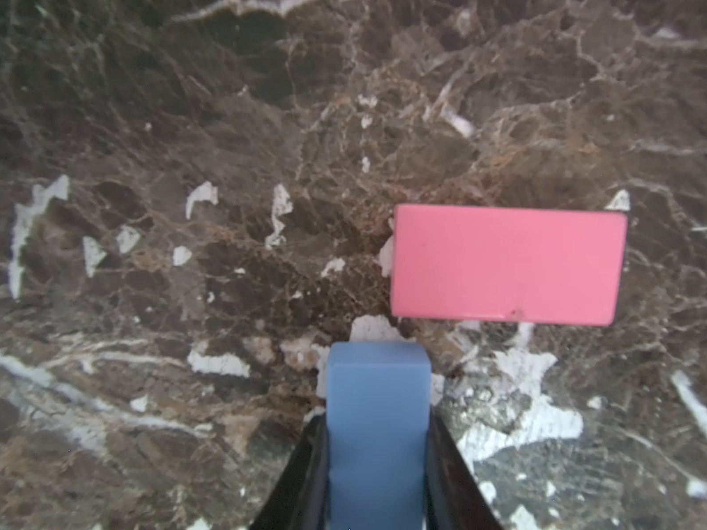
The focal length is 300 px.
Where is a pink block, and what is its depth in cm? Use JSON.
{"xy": [506, 265], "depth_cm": 7.8}
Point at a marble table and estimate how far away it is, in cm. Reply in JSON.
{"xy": [146, 138], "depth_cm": 8.9}
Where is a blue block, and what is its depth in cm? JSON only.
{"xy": [378, 386], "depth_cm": 7.9}
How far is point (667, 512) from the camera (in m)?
0.104
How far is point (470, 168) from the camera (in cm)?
9.0
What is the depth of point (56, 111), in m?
0.089
